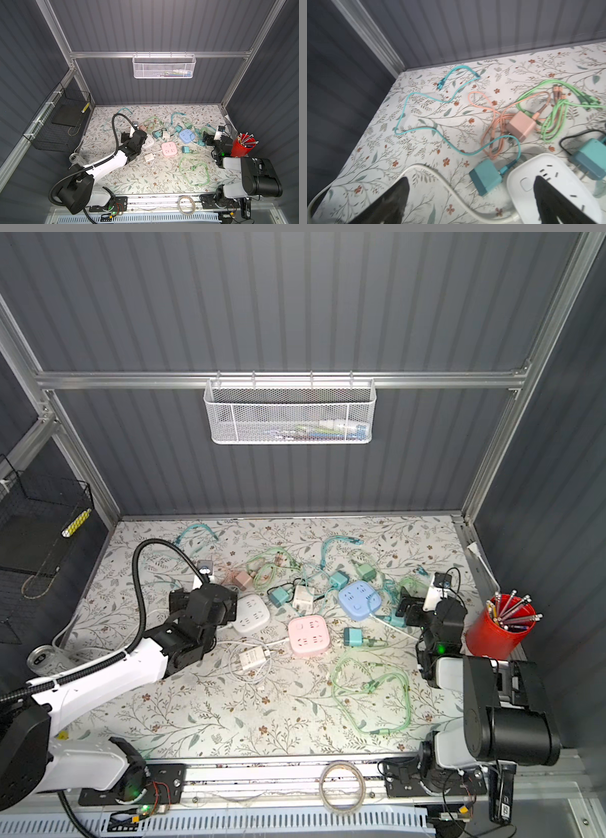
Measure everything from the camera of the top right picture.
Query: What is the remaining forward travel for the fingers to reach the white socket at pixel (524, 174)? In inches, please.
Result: 3 inches.
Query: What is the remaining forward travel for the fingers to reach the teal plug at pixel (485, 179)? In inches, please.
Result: 3 inches.
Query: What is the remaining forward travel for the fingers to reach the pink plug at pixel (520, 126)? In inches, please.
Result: 6 inches.
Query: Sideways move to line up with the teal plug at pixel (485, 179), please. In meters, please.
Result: Right 0.03 meters.
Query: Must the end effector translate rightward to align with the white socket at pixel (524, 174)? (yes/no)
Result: Yes.
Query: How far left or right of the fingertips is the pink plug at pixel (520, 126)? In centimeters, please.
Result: Right 10 centimeters.
